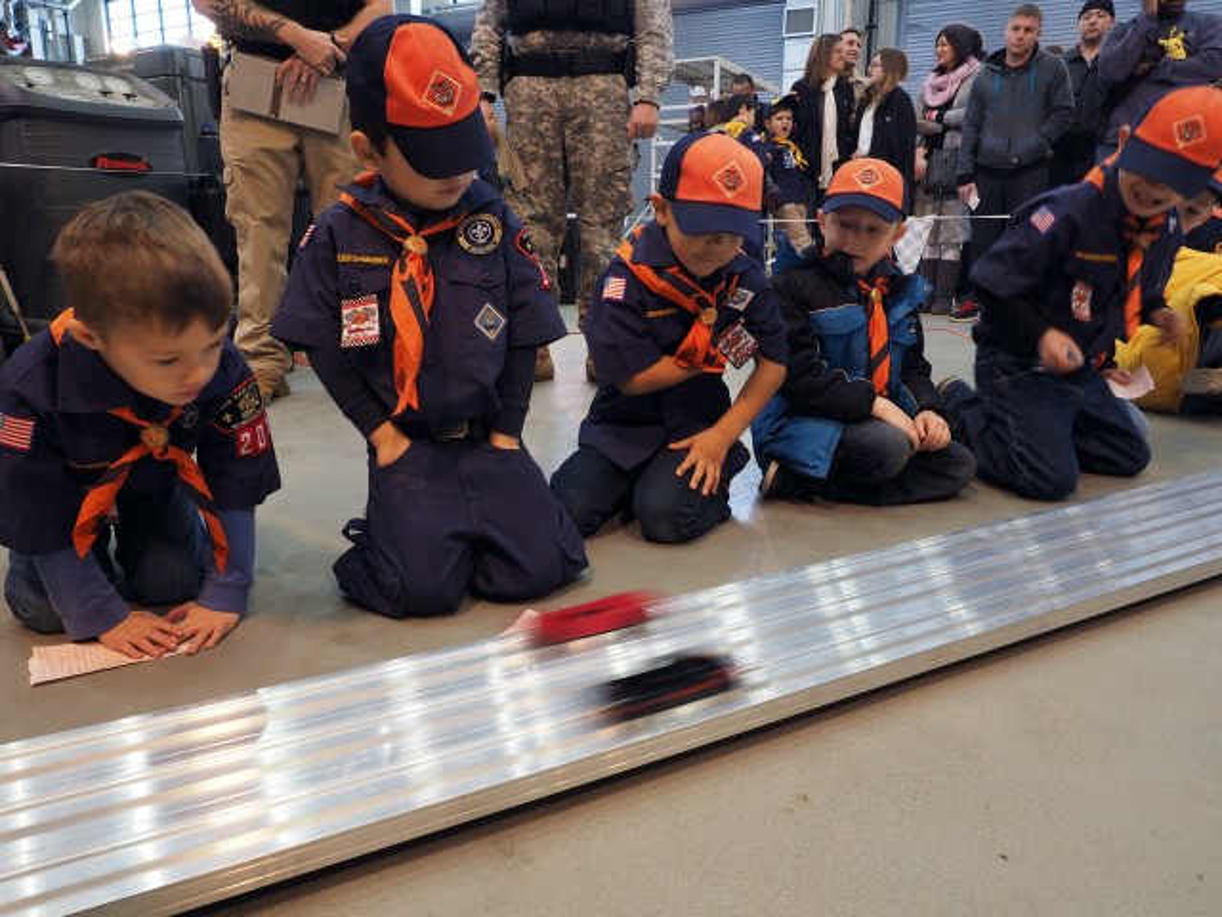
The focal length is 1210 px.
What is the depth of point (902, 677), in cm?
169.6
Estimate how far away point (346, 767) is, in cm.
146.6
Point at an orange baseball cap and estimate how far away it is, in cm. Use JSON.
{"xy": [421, 94], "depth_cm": 176.2}
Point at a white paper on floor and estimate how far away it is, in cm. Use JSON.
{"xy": [83, 660], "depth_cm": 172.4}
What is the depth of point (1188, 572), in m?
1.982
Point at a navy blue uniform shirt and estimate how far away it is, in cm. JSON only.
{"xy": [459, 316], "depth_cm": 194.4}
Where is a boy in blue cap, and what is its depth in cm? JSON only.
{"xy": [432, 342], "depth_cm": 194.1}
